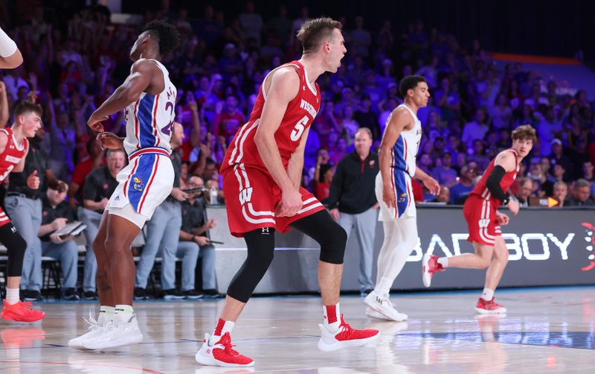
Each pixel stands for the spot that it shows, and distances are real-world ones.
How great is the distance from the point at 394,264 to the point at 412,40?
501 inches

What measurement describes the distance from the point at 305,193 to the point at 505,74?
1573 cm

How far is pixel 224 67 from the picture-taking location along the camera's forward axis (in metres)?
15.8

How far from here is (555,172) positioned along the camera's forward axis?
616 inches

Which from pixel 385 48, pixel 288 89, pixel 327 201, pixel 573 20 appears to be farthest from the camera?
pixel 573 20

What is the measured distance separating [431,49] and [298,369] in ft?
51.8

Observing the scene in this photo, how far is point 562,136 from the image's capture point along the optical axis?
59.6ft

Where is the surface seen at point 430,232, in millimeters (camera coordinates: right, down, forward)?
(1768, 599, 11180)

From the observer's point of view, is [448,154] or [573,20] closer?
[448,154]

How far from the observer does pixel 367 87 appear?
55.6ft

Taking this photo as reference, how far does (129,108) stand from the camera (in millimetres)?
5320

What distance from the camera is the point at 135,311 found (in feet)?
26.7

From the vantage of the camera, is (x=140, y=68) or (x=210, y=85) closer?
(x=140, y=68)

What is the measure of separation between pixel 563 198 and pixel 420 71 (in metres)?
5.72

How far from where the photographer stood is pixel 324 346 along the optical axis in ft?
15.9

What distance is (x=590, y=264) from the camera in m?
12.5

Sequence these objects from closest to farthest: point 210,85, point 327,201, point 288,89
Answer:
point 288,89, point 327,201, point 210,85

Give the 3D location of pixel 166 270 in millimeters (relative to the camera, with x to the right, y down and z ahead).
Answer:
(-1600, 1017, 10289)

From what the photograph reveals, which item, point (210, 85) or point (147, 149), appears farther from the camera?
point (210, 85)

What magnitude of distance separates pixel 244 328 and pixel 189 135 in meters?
7.11

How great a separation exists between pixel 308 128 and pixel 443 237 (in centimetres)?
669

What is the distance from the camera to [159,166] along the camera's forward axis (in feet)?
17.3

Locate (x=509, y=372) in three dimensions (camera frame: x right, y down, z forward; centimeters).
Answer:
(106, 92, 418)
